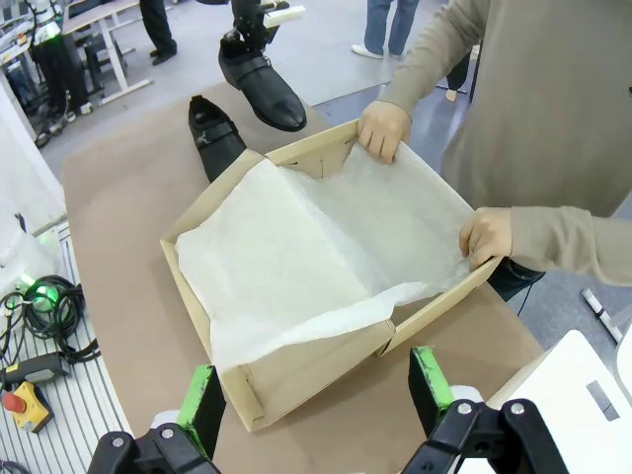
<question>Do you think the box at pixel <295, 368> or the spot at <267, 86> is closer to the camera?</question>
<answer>box at pixel <295, 368></answer>
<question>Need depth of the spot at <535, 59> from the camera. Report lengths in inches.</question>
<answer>13.5</answer>
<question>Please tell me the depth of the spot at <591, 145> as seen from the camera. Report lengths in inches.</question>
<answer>13.2</answer>
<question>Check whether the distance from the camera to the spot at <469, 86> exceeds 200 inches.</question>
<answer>No.</answer>
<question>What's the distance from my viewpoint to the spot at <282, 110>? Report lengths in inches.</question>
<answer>20.9</answer>
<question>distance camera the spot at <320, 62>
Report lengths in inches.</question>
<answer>89.7</answer>
